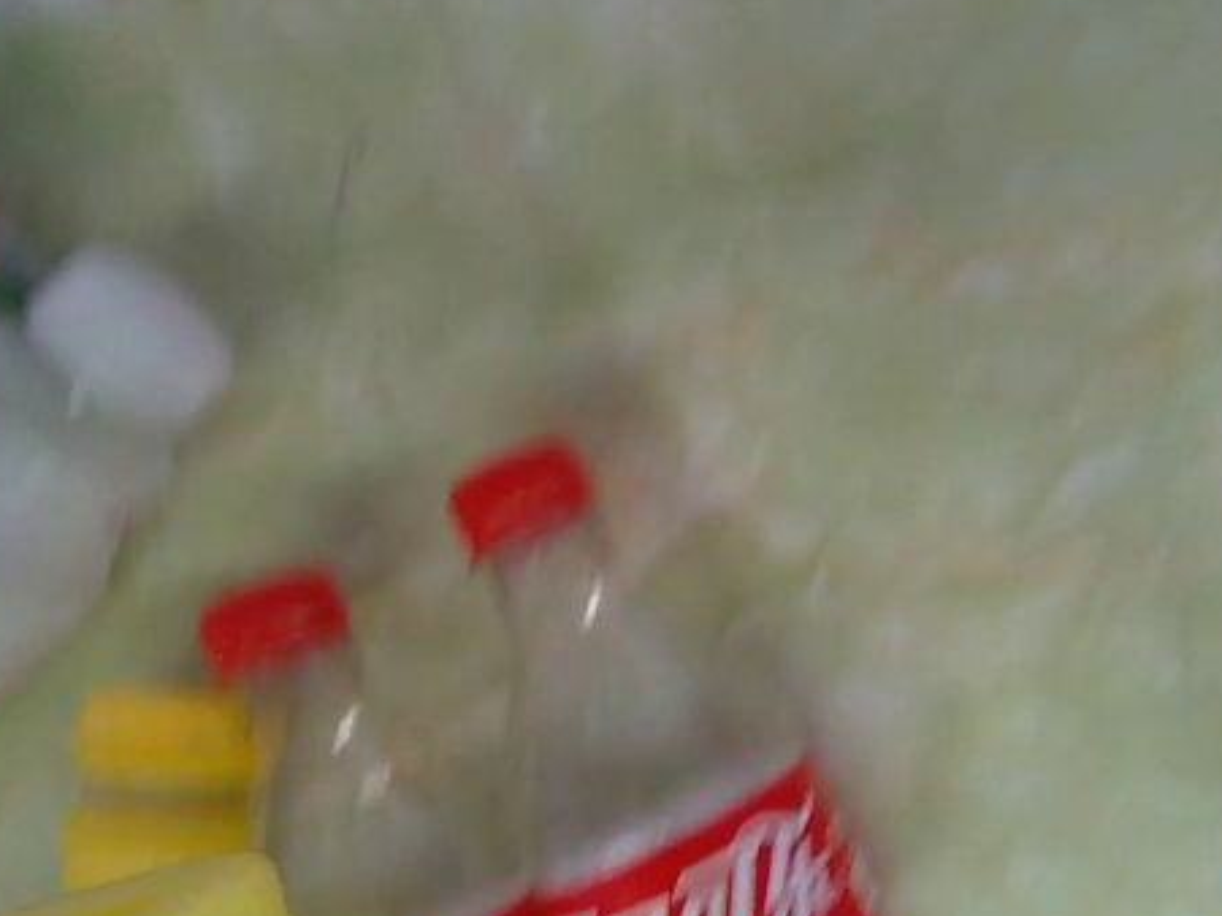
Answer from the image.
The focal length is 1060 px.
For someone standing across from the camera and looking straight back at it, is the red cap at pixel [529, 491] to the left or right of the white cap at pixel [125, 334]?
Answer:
left
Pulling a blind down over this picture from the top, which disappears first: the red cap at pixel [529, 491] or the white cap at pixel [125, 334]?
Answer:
the white cap
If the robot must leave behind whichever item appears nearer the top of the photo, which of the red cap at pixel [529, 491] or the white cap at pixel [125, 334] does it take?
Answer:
the red cap
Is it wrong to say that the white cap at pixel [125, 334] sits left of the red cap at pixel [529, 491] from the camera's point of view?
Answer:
no
